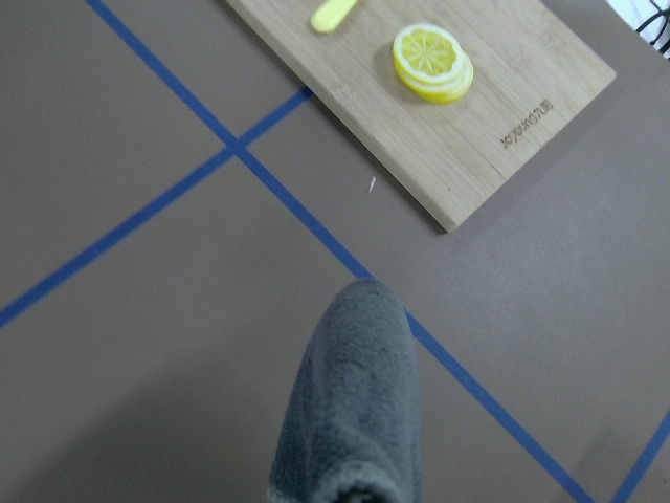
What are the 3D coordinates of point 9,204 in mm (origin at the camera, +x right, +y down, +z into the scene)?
(-206, -28, 305)

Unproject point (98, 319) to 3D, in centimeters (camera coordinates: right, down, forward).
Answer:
(-14.7, 4.3, 30.0)

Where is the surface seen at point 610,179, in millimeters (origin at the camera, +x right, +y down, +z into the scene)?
(229, -59, 404)

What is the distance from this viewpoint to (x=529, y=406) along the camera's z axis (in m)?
0.344

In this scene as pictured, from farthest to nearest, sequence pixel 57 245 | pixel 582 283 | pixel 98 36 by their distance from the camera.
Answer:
1. pixel 582 283
2. pixel 98 36
3. pixel 57 245

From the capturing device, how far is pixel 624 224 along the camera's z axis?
1.298ft

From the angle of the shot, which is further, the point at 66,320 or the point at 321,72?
the point at 321,72

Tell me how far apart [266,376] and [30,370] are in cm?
13.9

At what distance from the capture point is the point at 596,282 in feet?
1.241

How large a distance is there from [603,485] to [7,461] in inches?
15.16

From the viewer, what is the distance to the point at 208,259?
1.056 feet

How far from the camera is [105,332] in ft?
0.982

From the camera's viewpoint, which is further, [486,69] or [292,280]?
[486,69]

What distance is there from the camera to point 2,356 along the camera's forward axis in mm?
285

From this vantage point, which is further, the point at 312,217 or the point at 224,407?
the point at 312,217

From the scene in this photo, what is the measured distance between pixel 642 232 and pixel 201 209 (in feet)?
1.150

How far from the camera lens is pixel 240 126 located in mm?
348

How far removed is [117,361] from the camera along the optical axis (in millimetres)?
297

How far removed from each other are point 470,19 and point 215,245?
0.273 m

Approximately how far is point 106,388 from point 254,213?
0.143 m

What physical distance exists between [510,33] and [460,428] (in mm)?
314

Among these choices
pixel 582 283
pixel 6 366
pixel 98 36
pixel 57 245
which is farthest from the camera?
pixel 582 283

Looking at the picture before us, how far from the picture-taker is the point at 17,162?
0.311m
